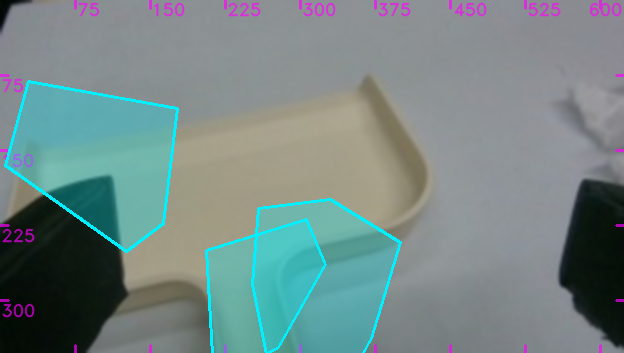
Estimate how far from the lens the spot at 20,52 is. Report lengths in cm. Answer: Close to 30.1 centimeters.
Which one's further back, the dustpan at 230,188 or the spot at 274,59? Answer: the spot at 274,59
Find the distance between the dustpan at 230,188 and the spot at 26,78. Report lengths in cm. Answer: Roughly 16.6 centimeters in a straight line.
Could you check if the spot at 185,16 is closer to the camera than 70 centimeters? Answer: yep
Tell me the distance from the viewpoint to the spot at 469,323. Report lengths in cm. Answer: Close to 17.3 centimeters.
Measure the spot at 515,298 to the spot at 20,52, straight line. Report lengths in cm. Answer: I'd say 32.3 centimeters.
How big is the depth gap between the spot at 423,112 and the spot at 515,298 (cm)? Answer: by 7.4 centimeters
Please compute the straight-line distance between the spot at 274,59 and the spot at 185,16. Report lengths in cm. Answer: My estimate is 8.5 centimeters.
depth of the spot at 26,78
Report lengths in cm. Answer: Maybe 28.2 centimeters.
